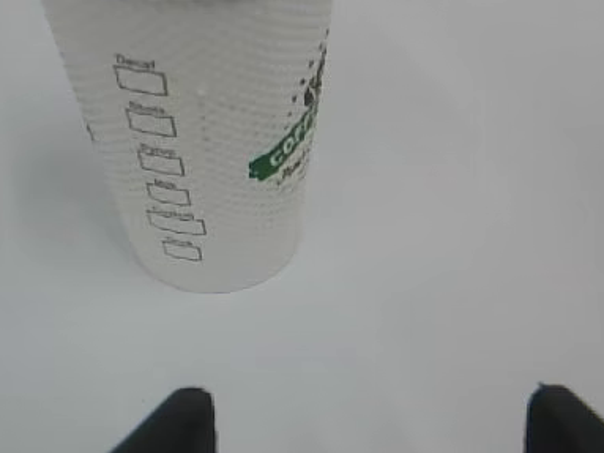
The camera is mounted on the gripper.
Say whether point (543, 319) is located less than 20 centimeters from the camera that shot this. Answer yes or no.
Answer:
no
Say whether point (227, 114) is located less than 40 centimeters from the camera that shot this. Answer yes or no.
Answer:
yes
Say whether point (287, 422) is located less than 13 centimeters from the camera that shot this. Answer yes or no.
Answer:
no
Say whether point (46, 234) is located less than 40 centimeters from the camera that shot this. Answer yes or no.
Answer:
yes
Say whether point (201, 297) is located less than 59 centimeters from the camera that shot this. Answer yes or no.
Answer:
yes
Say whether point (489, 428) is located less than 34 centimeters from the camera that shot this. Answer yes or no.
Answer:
yes
